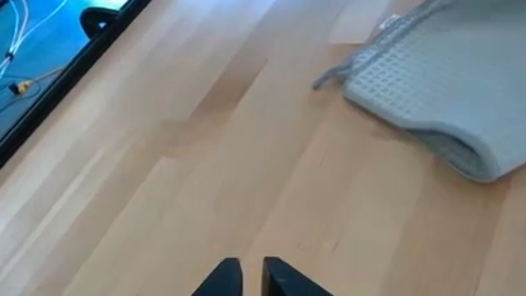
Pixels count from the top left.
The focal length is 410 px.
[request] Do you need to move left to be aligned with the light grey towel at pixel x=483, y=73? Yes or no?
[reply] No.
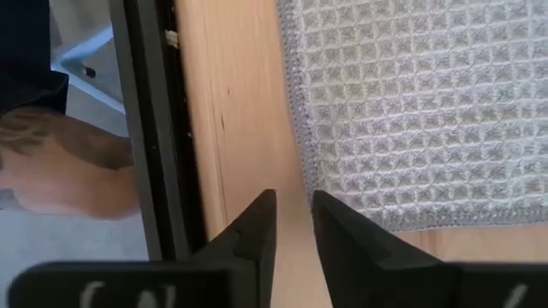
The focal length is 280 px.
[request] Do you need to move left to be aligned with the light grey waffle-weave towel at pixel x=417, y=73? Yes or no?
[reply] No.
